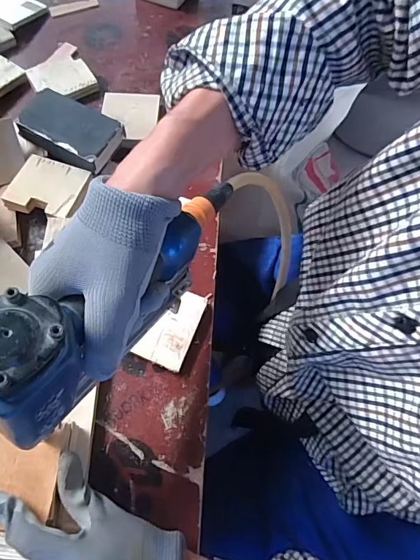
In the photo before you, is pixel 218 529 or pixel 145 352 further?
pixel 218 529

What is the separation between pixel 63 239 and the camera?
249 millimetres

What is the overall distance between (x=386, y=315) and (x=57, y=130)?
0.44 metres

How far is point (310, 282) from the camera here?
0.39 metres

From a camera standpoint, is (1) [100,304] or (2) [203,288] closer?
(1) [100,304]

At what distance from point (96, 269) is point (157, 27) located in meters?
0.61

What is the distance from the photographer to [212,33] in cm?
26.0

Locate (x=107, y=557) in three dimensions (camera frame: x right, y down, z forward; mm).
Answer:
(-79, 202, 300)

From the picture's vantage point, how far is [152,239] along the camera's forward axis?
9.90 inches

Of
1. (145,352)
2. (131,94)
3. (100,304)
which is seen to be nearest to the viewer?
(100,304)

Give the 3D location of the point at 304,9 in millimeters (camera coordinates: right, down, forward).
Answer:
(57, -172, 263)

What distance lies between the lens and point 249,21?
25.3 centimetres

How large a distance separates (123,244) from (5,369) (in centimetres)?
9.6

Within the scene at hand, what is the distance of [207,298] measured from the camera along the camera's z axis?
1.583 ft

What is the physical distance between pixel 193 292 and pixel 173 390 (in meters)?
0.12

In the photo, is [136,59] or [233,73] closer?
[233,73]

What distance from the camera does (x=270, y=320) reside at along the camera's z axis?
1.757 feet

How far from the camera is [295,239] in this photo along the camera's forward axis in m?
0.59

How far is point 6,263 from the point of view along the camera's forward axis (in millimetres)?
458

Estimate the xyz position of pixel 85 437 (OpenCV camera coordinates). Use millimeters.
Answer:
(-129, 158, 403)

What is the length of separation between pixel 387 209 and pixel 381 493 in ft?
0.86

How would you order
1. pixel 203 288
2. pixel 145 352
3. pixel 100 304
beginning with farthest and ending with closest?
pixel 203 288, pixel 145 352, pixel 100 304

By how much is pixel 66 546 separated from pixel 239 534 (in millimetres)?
278
